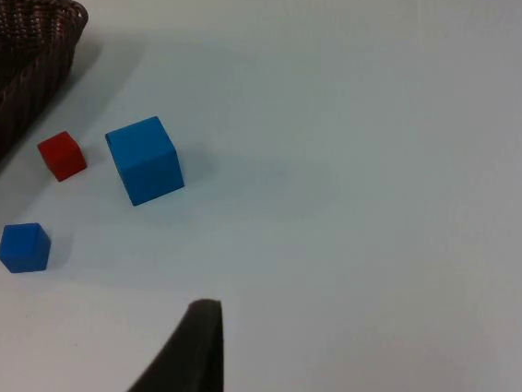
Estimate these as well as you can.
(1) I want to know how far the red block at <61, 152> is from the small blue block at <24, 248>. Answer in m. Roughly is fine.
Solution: ~0.10m
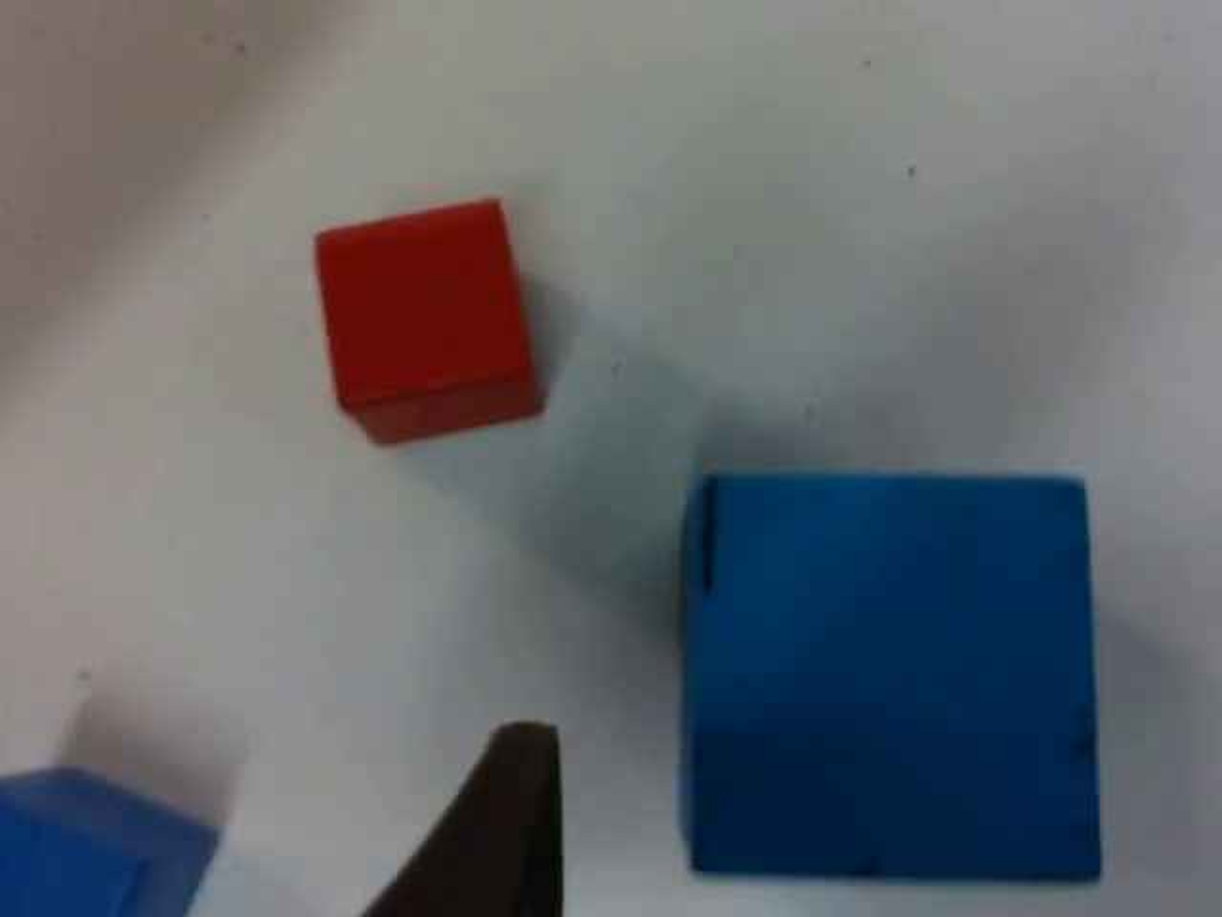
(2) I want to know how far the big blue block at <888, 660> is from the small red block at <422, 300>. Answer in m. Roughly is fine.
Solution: ~0.08m
